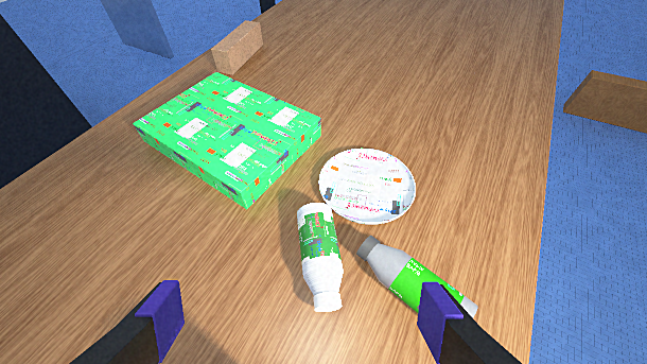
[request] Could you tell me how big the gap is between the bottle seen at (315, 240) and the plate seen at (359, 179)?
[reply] 8 millimeters
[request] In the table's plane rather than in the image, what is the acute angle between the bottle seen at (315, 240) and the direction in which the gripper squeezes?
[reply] 83 deg
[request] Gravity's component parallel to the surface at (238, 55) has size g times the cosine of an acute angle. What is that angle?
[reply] 0 deg
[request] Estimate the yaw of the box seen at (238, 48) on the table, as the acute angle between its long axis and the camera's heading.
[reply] 20 deg
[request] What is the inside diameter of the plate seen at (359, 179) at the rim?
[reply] 139 millimeters
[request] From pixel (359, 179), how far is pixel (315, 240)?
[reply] 150 millimeters
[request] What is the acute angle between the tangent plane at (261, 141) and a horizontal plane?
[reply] 0 deg
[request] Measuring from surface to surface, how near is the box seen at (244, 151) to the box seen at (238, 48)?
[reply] 57 millimeters
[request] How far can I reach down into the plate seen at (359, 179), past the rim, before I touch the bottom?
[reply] 13 millimeters
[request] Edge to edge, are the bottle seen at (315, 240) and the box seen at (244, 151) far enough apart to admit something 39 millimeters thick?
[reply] Yes
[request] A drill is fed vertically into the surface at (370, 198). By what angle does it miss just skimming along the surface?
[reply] 90 deg
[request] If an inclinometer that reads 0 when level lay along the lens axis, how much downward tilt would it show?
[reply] 51 deg
